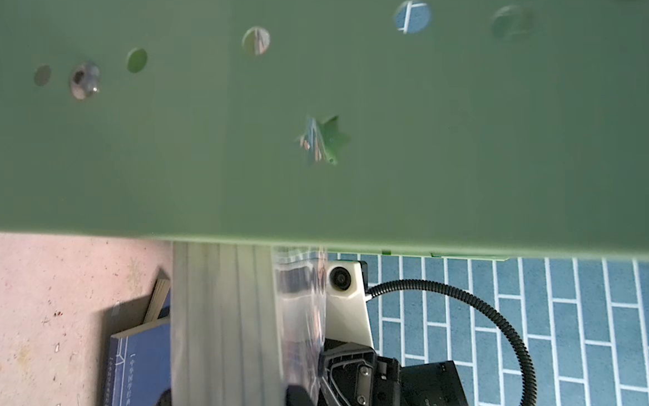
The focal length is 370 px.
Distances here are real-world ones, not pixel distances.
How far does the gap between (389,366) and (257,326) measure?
0.285 meters

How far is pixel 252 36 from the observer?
7.9 cm

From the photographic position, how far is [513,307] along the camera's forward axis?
0.811 meters

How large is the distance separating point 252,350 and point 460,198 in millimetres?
49

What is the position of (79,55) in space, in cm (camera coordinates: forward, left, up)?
(8.4, 6.4, 3.6)

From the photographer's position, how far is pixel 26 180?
0.082m

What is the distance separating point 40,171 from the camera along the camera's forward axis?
0.082 meters

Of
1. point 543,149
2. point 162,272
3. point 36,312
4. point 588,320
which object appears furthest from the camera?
point 588,320

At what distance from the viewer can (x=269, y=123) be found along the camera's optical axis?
76 millimetres

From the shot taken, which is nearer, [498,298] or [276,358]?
[276,358]

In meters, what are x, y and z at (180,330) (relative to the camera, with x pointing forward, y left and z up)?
(0.078, 0.032, -0.026)

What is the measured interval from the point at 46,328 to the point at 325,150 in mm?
226

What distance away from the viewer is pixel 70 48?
3.33 inches

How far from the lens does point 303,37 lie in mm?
78

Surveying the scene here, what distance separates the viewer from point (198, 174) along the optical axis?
0.077m

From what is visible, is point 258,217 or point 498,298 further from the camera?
point 498,298

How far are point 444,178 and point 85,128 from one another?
0.080 metres

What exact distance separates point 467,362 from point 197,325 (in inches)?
32.24

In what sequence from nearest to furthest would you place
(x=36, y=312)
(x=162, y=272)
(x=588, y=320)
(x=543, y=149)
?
(x=543, y=149) → (x=36, y=312) → (x=162, y=272) → (x=588, y=320)

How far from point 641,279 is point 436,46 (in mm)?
888

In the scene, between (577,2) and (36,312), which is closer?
(577,2)

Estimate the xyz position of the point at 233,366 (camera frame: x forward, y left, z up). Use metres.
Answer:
(0.079, 0.020, -0.033)

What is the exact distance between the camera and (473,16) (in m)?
0.075
